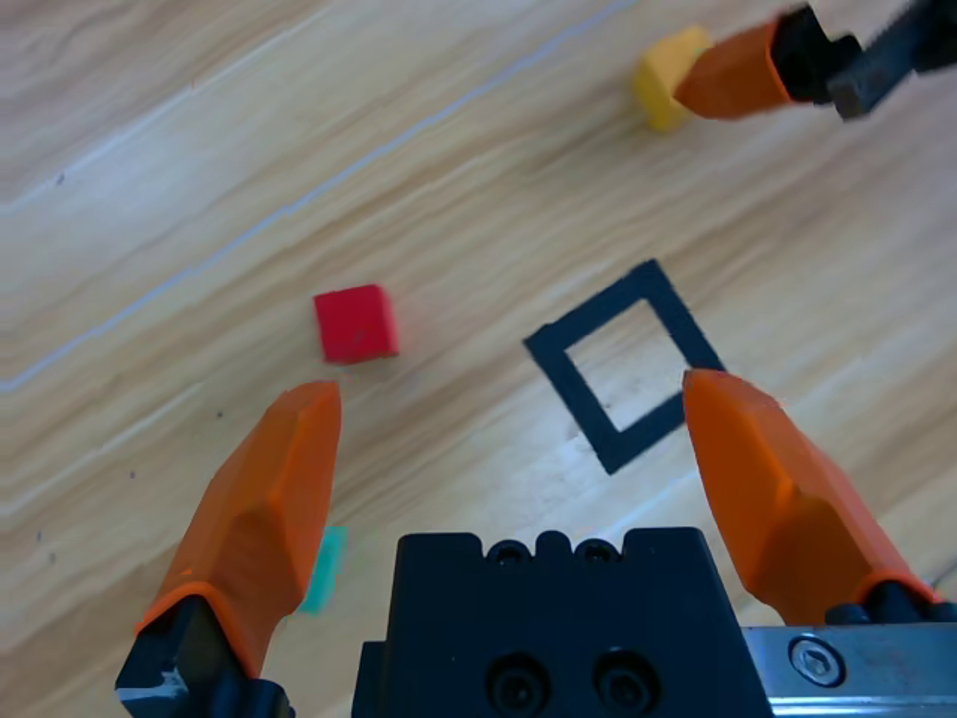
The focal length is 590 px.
Input: How wide does the hand have to open to take the red cube located at column 356, row 322? Reply in plain English.
Output: The width of the red cube located at column 356, row 322 is 1.7 inches.
Input: How far off is the red cube located at column 356, row 322 from whoever took this picture? Reply in plain English.
Output: In this image, the depth of the red cube located at column 356, row 322 is roughly 13.2 inches.
Input: Based on this photo, what's the distance between the red cube located at column 356, row 322 and the yellow cube located at column 666, row 63? Reply in plain English.
Output: Measured point to point, the red cube located at column 356, row 322 and the yellow cube located at column 666, row 63 are 9.4 inches apart.
